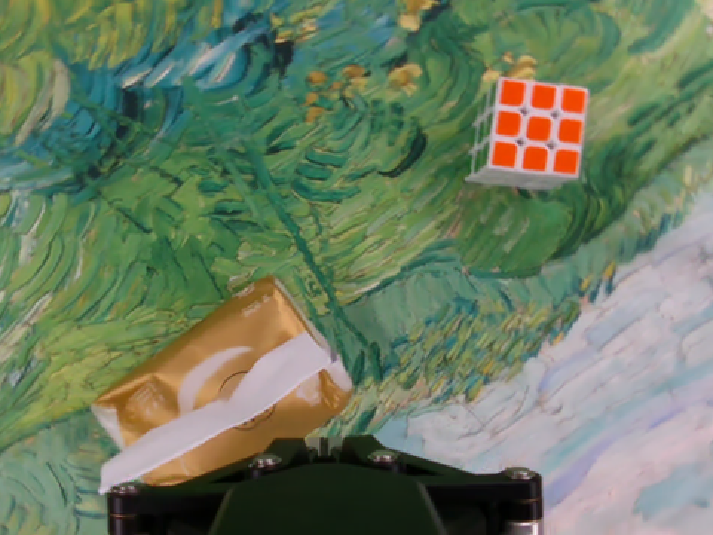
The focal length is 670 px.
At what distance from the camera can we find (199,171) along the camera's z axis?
1.464 ft

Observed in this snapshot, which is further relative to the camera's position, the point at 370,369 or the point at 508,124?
the point at 370,369

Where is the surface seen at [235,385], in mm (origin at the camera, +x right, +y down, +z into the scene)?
(-69, 67, 380)

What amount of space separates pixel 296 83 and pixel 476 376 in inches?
9.13

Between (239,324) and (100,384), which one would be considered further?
(100,384)

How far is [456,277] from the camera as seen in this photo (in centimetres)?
45.9

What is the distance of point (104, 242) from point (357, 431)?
0.210 m

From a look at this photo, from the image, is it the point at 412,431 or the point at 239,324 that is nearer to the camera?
the point at 239,324

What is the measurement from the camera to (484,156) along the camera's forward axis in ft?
1.356

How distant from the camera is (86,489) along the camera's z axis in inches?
17.19

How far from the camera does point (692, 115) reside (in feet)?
1.552

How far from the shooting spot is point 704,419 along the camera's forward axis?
0.470m

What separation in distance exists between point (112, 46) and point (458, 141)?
24.0 centimetres

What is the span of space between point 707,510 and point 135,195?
444mm

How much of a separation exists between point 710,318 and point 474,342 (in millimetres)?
164

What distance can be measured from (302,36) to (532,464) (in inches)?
12.92

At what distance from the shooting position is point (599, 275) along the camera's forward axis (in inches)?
18.34

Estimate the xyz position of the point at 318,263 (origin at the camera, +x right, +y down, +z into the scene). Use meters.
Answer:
(-0.026, -0.003, 0.451)

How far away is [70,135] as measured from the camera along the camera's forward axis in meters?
0.440

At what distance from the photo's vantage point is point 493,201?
46.1 cm

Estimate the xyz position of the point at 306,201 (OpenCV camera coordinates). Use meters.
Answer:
(-0.034, -0.045, 0.452)
